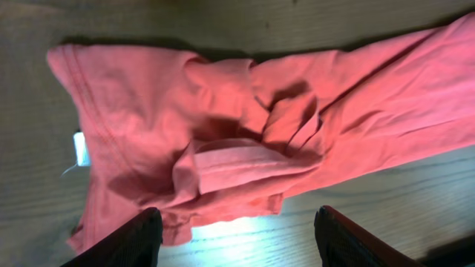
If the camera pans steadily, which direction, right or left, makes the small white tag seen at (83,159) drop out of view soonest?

right

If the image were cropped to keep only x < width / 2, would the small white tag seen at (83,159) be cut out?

no

